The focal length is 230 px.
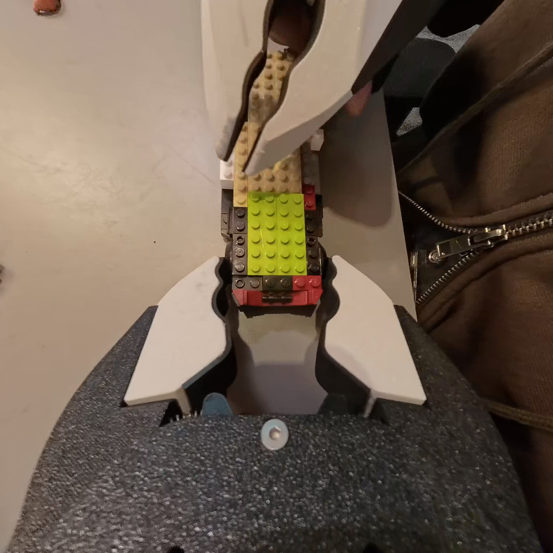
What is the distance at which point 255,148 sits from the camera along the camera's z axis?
0.342 ft

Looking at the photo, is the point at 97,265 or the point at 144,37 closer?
the point at 97,265

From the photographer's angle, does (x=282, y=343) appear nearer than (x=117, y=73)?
Yes

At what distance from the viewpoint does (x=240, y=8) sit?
8.1cm

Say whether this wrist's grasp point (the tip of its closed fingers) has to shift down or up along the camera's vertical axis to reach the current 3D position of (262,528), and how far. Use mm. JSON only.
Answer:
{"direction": "down", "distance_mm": 51}

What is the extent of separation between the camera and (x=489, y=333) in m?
0.119

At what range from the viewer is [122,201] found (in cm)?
14.6

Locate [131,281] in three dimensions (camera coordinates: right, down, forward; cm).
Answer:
(-8.6, 0.3, 13.7)

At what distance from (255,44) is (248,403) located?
6.44 inches

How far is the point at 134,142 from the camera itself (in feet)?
0.508

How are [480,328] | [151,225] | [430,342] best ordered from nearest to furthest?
1. [430,342]
2. [480,328]
3. [151,225]

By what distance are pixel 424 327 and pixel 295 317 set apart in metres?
0.087

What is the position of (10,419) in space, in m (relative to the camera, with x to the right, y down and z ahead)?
(-0.133, 0.071, 0.116)

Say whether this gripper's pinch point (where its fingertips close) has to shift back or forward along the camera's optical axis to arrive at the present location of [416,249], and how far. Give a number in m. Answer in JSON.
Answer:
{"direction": "forward", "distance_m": 0.020}

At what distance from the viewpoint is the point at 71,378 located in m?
0.123

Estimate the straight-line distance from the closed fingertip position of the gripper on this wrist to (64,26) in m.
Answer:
0.227

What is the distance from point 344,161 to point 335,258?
93 mm

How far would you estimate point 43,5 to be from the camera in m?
0.162

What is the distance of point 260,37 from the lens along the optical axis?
84mm

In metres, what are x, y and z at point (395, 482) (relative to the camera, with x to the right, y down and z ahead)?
(0.022, 0.038, 0.043)

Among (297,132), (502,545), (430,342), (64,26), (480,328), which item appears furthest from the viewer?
(64,26)

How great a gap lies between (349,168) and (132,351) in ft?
0.568

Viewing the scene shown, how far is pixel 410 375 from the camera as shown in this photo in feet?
0.215

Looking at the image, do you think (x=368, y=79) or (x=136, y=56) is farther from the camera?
(x=136, y=56)

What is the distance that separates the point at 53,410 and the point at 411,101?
408 mm

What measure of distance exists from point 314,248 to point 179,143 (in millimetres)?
119

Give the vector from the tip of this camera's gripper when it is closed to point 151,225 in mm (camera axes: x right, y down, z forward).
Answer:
(-77, -22, 1)
